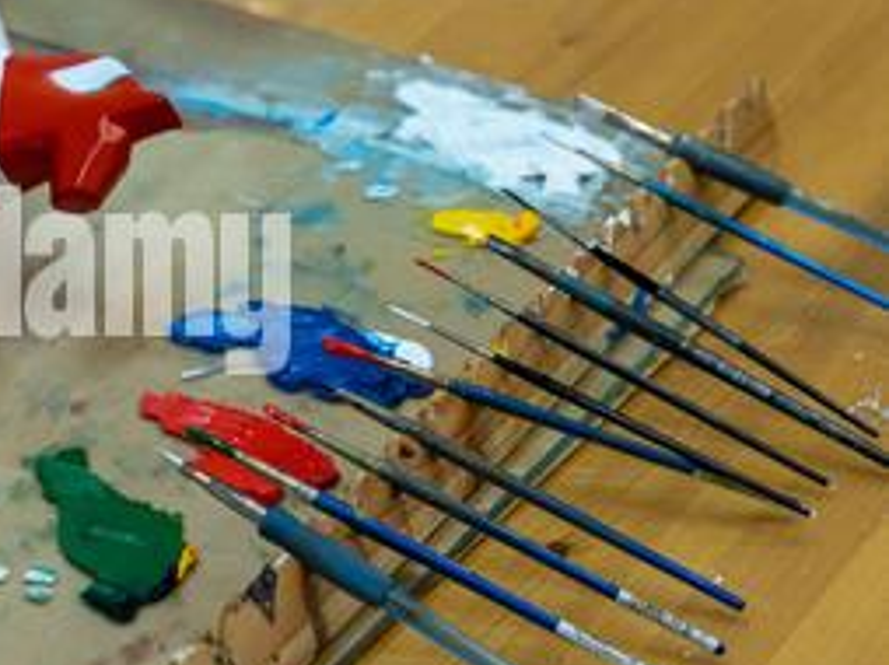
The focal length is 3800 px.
Query: Using depth, how far is the white paint blob located at 498,138 from the blue paint blob located at 302,351 (m)? Tell me briefly.
Result: Looks like 0.17 metres.
Query: Compare the spot at 267,645 with the spot at 575,103: which one is closer to the camera? Tell me briefly.
Result: The spot at 267,645.
Query: Is the blue paint blob located at 302,351 at less than 3 metres from the camera? Reply YES or NO.
Result: YES
